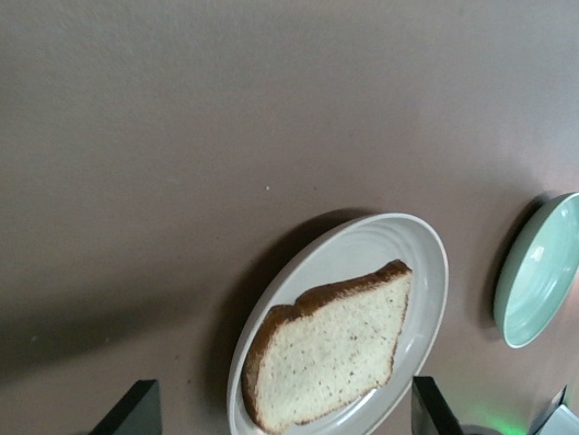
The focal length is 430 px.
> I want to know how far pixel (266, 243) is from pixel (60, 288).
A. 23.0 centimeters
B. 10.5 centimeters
B
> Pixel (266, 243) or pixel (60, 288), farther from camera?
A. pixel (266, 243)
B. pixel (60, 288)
A
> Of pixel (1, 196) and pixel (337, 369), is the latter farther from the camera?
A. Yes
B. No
A
